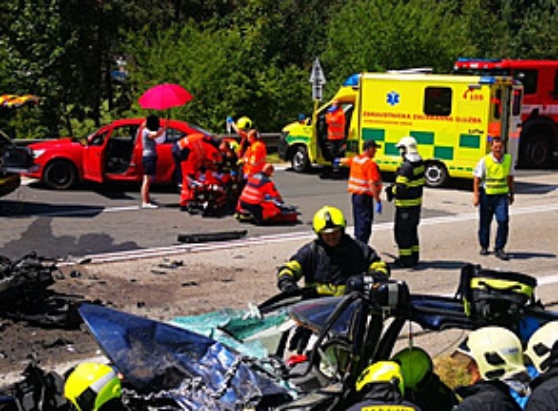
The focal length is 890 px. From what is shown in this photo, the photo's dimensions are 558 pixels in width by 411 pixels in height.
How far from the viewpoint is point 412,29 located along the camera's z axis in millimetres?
30810

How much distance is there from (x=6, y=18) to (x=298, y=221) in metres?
22.9

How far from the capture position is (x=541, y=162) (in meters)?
27.2

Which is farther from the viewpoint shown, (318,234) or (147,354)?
(318,234)

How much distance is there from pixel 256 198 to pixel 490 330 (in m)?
11.0

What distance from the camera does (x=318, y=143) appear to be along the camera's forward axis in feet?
74.8

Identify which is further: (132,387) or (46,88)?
(46,88)

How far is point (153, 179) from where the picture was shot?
58.8 ft

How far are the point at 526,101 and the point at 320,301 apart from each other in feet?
73.1

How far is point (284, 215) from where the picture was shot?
623 inches

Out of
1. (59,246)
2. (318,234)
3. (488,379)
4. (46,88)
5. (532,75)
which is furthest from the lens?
(46,88)

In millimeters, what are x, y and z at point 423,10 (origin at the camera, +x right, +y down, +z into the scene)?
(5102, -6911, 32042)

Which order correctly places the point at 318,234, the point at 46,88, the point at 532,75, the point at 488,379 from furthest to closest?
the point at 46,88, the point at 532,75, the point at 318,234, the point at 488,379

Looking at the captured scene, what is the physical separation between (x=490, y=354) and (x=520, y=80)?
836 inches

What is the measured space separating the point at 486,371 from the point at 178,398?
1.75 meters

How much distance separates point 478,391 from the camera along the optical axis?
445 cm

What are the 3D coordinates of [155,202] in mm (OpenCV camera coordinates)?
(-2425, -55, 17257)

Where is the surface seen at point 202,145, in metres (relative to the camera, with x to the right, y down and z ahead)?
(-1.45, -1.13, 16.78)

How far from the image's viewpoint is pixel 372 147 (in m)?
12.8

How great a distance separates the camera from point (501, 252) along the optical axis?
44.8 feet

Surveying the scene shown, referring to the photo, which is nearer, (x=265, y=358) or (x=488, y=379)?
(x=488, y=379)

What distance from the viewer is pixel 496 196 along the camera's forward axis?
13.1m

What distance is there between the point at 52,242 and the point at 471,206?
9172mm
